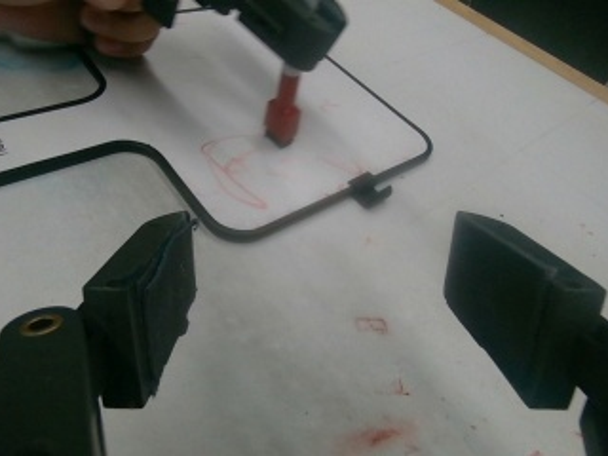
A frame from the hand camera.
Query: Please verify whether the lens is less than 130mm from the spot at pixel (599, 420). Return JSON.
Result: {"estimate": true}
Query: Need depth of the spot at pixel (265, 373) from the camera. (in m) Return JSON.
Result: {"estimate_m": 0.153}
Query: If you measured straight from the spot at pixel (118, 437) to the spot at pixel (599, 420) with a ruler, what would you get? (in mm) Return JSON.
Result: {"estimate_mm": 127}
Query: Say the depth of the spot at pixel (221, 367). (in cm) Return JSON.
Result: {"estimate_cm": 15.0}
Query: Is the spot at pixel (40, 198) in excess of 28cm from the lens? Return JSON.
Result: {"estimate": false}
